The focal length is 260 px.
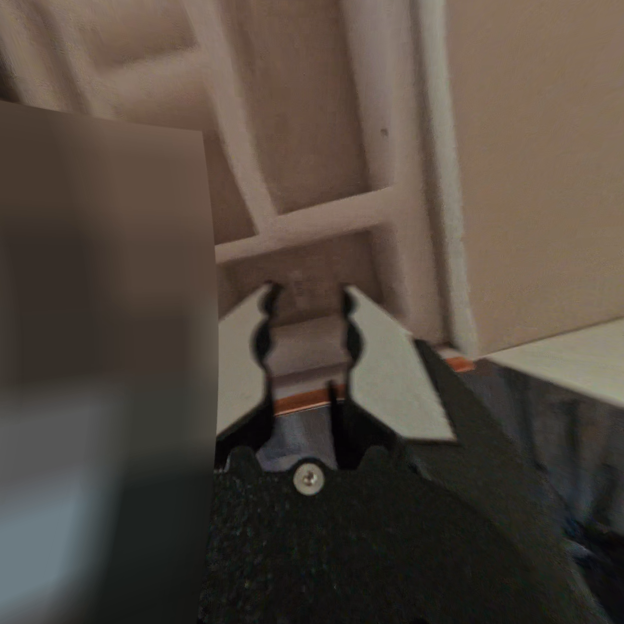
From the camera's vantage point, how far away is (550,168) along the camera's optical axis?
0.110 meters

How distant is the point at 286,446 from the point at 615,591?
1.475m

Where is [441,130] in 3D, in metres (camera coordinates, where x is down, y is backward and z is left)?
(-0.076, -0.110, -0.054)

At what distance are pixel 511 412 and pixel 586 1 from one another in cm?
176.2

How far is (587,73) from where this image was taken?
4.07 inches

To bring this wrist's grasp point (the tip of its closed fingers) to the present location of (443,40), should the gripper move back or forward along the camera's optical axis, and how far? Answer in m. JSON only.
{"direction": "back", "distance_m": 0.054}

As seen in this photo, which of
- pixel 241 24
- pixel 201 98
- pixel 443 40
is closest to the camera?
pixel 443 40

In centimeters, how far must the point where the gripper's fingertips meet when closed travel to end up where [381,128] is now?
8.6

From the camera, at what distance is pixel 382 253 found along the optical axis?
15.9 centimetres

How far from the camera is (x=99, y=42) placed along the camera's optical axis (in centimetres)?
11.6

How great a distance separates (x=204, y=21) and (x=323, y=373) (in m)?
0.170

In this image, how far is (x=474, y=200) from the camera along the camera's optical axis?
4.35 inches

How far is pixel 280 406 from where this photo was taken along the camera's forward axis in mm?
139

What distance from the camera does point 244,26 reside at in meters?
0.155

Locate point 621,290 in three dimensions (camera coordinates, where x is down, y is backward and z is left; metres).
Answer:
(-0.010, -0.123, -0.146)

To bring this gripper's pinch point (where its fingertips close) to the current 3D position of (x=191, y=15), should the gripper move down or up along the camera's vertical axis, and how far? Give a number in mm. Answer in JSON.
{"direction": "up", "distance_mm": 111}

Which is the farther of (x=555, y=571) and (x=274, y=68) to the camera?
(x=274, y=68)

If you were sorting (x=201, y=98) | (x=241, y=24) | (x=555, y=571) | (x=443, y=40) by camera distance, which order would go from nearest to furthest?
(x=555, y=571) → (x=443, y=40) → (x=201, y=98) → (x=241, y=24)

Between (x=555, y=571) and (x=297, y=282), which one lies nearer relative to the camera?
(x=555, y=571)

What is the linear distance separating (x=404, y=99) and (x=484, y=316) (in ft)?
0.340

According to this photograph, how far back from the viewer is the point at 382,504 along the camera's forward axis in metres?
0.048

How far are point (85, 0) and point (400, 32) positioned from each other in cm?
13.4

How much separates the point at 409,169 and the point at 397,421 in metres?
0.112

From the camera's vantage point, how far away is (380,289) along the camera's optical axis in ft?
0.627

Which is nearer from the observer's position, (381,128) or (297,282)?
(381,128)

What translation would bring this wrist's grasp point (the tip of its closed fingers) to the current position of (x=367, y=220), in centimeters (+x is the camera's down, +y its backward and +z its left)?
(-2.9, 2.5, -2.8)

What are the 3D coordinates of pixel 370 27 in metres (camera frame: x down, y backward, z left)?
(-0.129, -0.119, -0.026)
